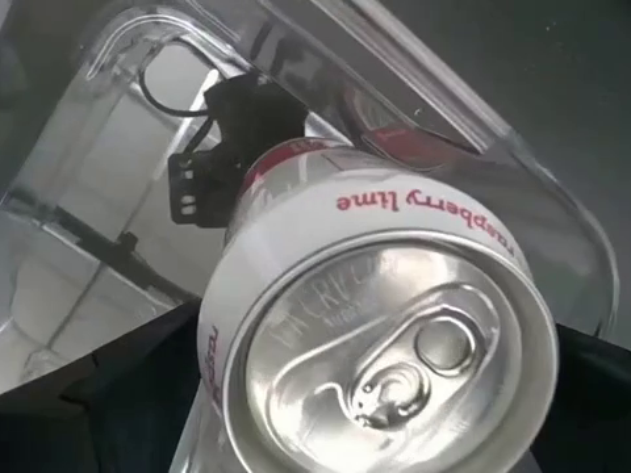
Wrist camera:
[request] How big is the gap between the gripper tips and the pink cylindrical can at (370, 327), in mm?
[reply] Looks like 23 millimeters.
